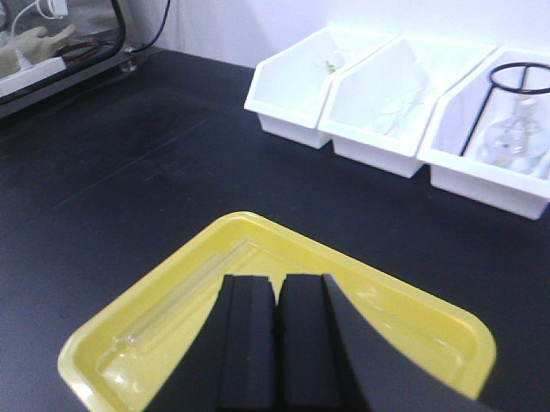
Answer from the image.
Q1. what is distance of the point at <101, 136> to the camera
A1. Estimated at 85.3 cm.

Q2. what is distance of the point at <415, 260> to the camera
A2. Estimated at 48.2 cm.

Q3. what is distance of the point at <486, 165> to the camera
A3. Estimated at 49.1 cm.

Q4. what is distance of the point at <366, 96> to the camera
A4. Estimated at 67.8 cm.

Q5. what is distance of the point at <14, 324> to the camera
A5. Estimated at 49.9 cm.

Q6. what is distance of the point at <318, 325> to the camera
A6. Estimated at 9.8 cm.

